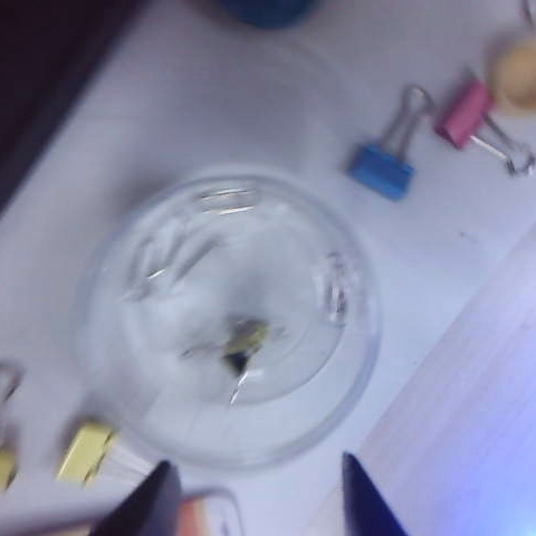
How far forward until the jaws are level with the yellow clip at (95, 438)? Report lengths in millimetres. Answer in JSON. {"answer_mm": 92}
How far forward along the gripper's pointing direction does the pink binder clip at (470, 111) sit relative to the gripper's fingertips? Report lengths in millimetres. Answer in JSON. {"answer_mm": 165}
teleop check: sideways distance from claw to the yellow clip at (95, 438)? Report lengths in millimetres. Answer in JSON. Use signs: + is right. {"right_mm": -84}
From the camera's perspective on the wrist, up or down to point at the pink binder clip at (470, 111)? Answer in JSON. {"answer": "up"}
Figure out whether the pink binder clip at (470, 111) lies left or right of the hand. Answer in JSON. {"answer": "right"}
